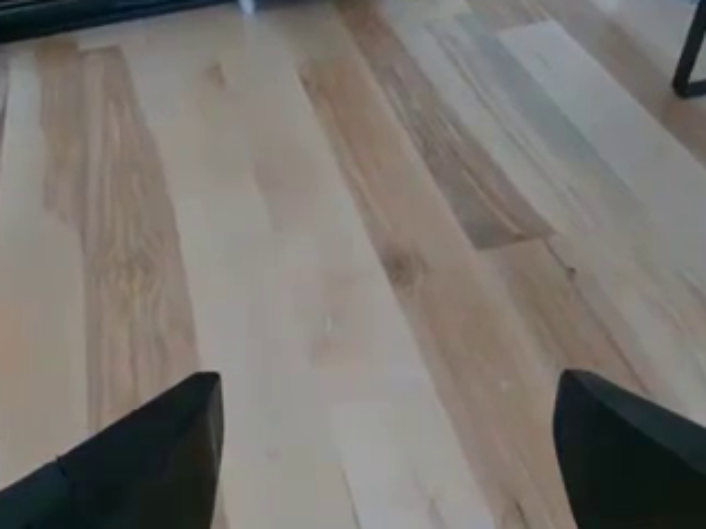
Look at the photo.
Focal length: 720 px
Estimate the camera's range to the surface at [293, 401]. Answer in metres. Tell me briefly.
Roughly 0.278 m.
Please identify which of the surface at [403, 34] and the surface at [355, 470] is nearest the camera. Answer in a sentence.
The surface at [355, 470] is closer.
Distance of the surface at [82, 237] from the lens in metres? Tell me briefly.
Approximately 0.347 m.
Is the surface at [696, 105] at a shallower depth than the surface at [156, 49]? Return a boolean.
True
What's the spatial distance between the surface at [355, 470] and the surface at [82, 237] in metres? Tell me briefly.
~0.183 m
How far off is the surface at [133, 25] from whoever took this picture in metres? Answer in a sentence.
The camera is 0.497 m from the surface at [133, 25].
